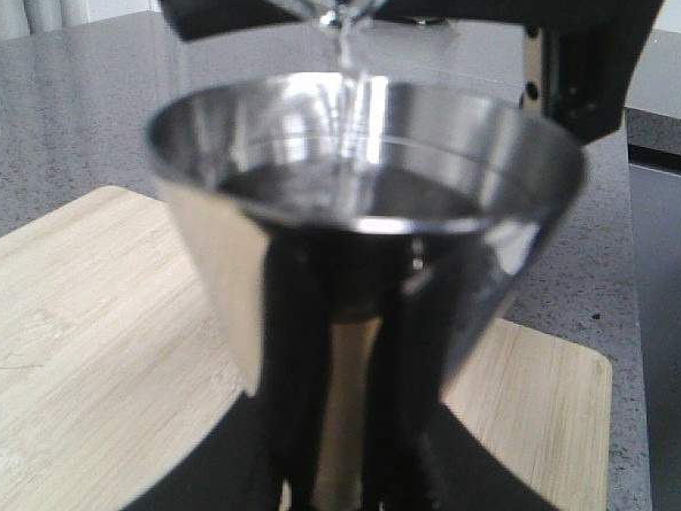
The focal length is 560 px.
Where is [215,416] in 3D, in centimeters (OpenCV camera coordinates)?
(-4.4, 5.7, 20.3)

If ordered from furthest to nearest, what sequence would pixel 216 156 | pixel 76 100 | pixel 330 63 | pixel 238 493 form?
pixel 330 63, pixel 76 100, pixel 216 156, pixel 238 493

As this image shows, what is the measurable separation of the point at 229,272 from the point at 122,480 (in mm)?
147

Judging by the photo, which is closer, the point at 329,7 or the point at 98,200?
the point at 329,7

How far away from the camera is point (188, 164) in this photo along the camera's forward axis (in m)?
0.091

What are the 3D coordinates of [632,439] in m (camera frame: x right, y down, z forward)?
(0.117, 0.074, 0.233)

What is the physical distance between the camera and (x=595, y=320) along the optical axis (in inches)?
11.64

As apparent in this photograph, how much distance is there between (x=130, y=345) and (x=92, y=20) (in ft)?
2.006

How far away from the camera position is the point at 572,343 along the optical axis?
0.255 meters

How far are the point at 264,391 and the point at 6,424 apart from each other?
16.4cm

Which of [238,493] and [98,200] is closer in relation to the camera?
[238,493]

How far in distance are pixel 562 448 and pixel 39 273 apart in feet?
0.745

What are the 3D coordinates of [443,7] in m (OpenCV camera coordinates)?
(0.016, -0.039, 0.089)

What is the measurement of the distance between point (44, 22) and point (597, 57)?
2.261 ft

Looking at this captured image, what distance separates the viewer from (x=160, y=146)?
8.5 cm

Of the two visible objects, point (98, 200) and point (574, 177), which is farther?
point (98, 200)

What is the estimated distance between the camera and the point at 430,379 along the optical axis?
6.6 cm

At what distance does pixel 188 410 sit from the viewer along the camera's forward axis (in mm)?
204

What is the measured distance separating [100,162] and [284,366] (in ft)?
1.202

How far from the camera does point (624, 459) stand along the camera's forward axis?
22.6cm

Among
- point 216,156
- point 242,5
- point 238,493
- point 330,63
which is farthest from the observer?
point 330,63

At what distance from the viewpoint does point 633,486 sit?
0.215m

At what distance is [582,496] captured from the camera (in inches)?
7.62
